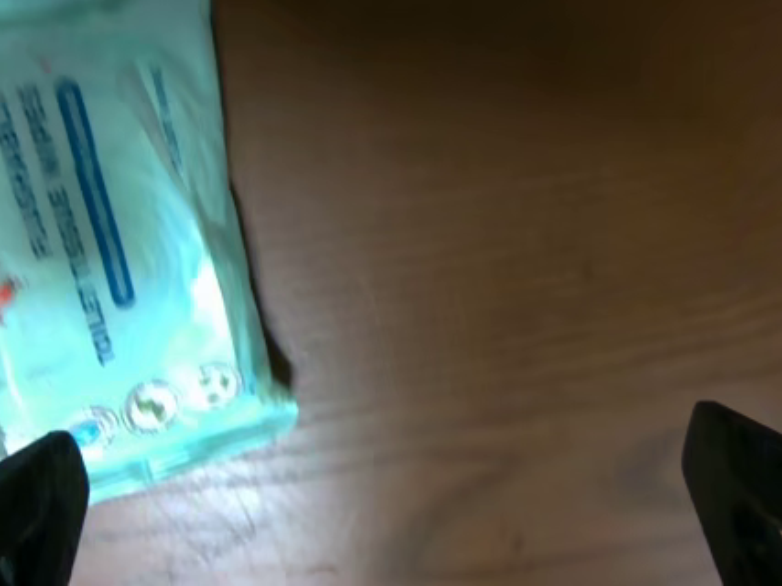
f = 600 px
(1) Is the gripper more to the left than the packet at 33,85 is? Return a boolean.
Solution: False
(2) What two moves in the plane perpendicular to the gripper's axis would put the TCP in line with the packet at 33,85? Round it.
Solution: 0.06 m left, 0.05 m up
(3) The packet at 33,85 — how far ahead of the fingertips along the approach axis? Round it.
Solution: Roughly 0.04 m
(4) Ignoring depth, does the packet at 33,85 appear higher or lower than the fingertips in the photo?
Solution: Higher
